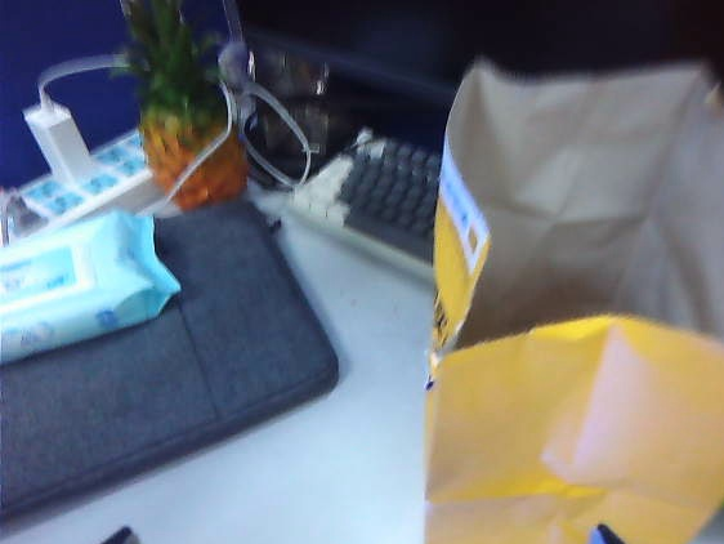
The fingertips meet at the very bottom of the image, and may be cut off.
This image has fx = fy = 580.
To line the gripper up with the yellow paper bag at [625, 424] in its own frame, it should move 6.6 cm right and 3.4 cm down.
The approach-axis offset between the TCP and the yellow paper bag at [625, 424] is 6.4 cm.
